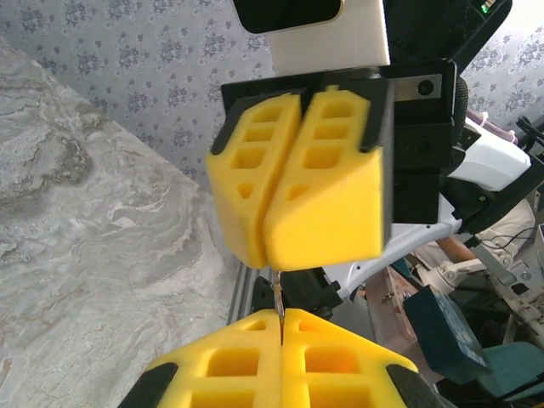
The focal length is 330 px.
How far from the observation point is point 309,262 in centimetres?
8.1

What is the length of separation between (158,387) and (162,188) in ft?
1.93

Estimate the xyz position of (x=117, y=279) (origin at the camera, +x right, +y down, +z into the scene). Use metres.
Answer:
(-0.191, 0.094, 0.416)

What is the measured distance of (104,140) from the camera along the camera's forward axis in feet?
1.95

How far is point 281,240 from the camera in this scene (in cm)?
7.5

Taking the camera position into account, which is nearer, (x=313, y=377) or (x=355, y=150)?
(x=313, y=377)

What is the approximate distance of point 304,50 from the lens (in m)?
0.12

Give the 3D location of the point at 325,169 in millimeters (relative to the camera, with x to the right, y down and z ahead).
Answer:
(14, -9, 83)

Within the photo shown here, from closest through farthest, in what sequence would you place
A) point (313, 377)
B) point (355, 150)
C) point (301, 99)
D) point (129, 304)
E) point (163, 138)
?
point (313, 377), point (355, 150), point (301, 99), point (129, 304), point (163, 138)

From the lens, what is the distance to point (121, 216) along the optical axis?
495mm

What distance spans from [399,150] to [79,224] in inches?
16.94

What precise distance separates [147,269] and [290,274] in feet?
0.65

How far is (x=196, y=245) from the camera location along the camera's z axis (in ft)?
1.88

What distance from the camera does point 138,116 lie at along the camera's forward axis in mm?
647

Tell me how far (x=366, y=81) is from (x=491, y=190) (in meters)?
0.35

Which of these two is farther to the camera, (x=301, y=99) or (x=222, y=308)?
(x=222, y=308)

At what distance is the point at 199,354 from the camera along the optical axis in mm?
67

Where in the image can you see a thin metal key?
(276,293)
